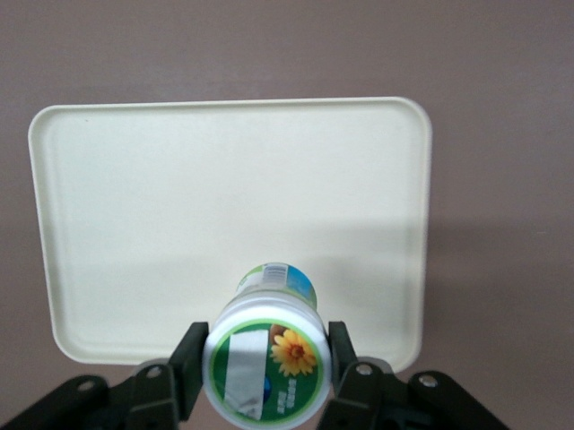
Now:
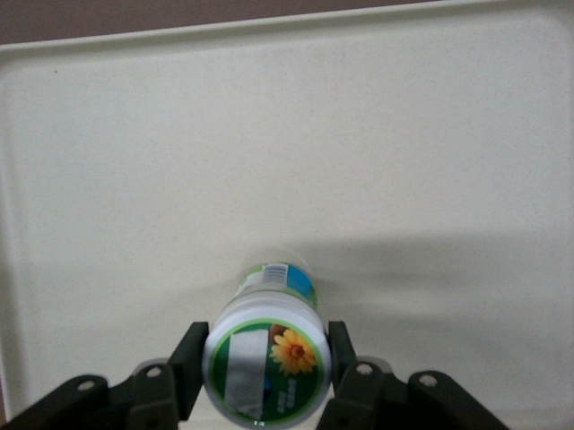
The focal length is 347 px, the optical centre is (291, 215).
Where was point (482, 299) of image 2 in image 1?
[348, 283]
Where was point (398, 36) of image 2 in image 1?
[302, 113]
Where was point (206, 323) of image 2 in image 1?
on the gripper
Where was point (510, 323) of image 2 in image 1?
[364, 299]
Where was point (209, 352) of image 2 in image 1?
moved
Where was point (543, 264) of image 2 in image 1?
[387, 264]
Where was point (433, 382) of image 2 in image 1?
on the gripper
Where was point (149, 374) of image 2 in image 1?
on the gripper
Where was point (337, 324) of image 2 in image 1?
on the gripper
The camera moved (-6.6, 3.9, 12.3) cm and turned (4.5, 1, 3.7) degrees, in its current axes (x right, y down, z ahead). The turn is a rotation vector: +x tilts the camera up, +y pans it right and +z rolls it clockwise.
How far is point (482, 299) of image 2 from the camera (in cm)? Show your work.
Same point in image 1: (348, 283)
Lens distortion: small
With the camera's turn undone = (348, 283) rotated by (-4.5, -1, -3.7) degrees = (348, 308)
Disparity in x = 348 - 482 = -134 px
Pixels from centre = 348 - 291 = 57 px
Depth = (focal length * move right - pixels from centre * move ahead) / disparity = (347 * (-6.6) - 57 * 12.3) / (-134) = (-2290.2 - 701.1) / (-134) = -2991.3 / (-134) = 22.3 cm
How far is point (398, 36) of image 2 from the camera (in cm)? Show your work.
Same point in image 1: (302, 113)
Lens distortion: small
With the camera's turn undone = (302, 113) rotated by (-4.5, -1, -3.7) degrees = (290, 142)
Disparity in x = 290 - 398 = -108 px
Pixels from centre = 290 - 291 = -1 px
Depth = (focal length * move right - pixels from centre * move ahead) / disparity = (347 * (-6.6) - (-1) * 12.3) / (-108) = (-2290.2 - (-12.3)) / (-108) = -2277.9 / (-108) = 21.1 cm
